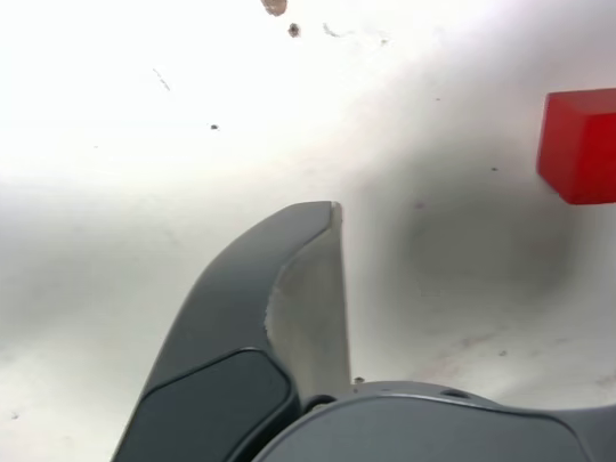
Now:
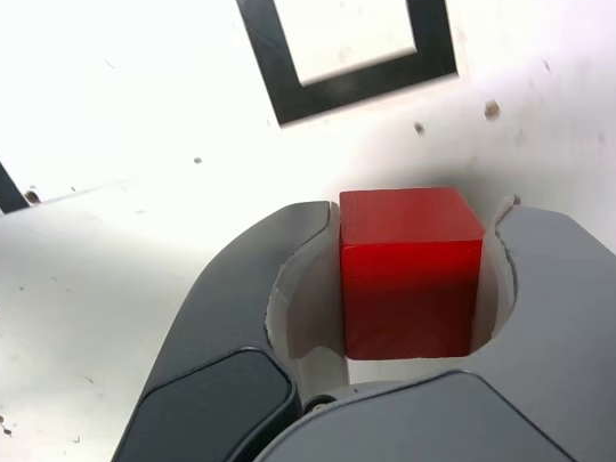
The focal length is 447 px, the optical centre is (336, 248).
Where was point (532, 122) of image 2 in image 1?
out of view
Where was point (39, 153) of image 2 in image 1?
out of view
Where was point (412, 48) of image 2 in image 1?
out of view
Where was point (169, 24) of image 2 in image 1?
out of view
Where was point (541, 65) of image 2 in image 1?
out of view
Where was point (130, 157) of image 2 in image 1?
out of view
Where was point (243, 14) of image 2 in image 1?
out of view
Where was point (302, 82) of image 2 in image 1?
out of view
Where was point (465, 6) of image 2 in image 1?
out of view
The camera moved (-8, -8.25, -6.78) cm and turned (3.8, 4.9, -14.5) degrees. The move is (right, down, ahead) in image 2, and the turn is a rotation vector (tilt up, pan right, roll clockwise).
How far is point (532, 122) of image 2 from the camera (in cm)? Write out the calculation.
Same point in image 1: out of view, so can't triangulate
Depth by eye ~ 23.4 cm
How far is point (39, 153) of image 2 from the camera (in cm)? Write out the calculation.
Same point in image 1: out of view, so can't triangulate
Depth by eye ~ 26.0 cm
